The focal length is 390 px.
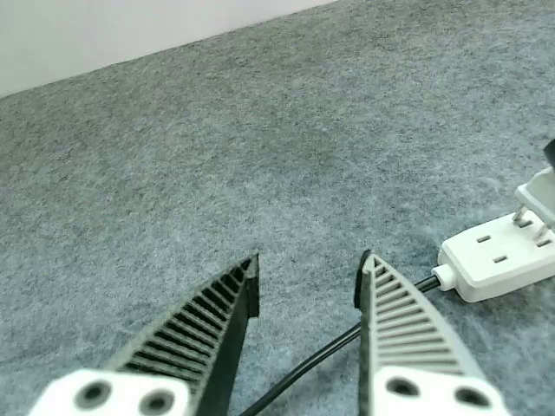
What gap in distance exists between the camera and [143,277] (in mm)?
231

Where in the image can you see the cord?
(303,365)

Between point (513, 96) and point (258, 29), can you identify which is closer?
point (513, 96)

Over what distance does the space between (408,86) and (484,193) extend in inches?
4.29

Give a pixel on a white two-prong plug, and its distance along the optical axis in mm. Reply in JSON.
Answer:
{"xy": [538, 195], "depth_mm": 164}

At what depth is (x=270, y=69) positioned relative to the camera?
1.115ft

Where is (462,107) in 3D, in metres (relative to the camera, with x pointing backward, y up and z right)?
(-0.266, 0.068, 0.126)

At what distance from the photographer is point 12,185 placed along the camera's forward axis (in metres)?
0.311

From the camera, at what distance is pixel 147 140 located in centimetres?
31.3

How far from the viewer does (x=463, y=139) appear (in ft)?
0.815

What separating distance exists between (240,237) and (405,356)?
16.3cm

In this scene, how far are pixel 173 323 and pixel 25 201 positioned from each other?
26.0 centimetres

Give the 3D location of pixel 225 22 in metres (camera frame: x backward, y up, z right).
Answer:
(-0.393, 0.185, -0.052)

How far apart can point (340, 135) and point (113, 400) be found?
23.0cm

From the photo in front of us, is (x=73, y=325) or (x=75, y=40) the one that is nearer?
(x=73, y=325)

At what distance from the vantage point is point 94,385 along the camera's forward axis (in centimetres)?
7.6

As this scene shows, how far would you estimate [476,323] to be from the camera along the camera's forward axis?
0.180 meters

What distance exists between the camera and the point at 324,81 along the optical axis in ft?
1.031

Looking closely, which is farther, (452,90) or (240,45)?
(240,45)
